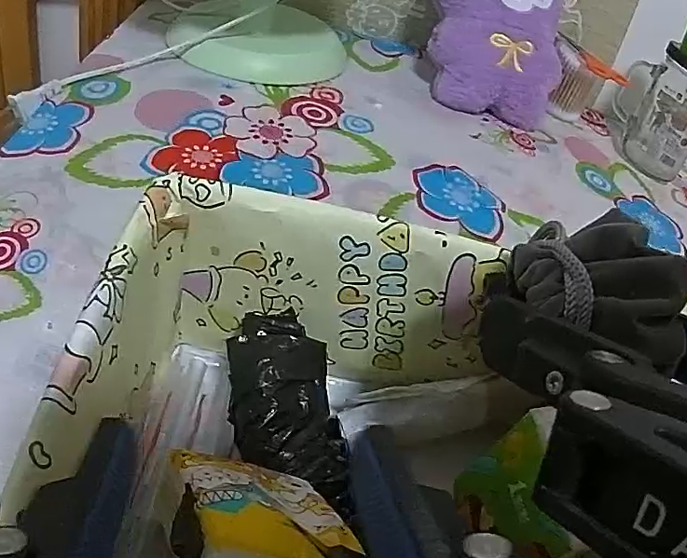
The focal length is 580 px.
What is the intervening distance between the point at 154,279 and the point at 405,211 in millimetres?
227

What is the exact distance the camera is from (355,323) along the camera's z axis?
0.763 feet

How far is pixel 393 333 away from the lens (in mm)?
236

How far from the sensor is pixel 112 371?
0.515 feet

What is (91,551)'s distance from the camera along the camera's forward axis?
7.1 cm

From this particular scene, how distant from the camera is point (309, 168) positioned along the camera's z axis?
396mm

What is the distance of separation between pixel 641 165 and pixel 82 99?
553 mm

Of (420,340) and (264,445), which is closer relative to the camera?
(264,445)

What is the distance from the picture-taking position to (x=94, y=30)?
564 millimetres

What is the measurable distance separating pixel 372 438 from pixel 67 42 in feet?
2.226

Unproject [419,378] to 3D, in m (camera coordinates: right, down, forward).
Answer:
(0.034, 0.044, 0.253)

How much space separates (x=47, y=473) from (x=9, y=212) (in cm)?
23.3

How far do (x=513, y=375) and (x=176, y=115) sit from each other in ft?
1.139

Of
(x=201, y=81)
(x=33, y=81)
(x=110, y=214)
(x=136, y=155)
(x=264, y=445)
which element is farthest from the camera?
(x=33, y=81)

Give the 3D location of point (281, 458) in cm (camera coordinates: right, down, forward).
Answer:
(-2.0, 6.2, 19.0)

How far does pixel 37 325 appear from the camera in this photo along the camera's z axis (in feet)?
0.813

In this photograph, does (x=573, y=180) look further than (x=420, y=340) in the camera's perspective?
Yes

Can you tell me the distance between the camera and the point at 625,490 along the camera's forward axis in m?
0.071

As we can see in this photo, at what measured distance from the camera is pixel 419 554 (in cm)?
7.8

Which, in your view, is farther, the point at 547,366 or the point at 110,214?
the point at 110,214

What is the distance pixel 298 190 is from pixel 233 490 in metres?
0.264

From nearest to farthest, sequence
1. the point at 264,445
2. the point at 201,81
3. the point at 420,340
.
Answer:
the point at 264,445, the point at 420,340, the point at 201,81

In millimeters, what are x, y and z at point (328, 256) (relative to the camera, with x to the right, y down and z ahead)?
(-5, -8, 211)
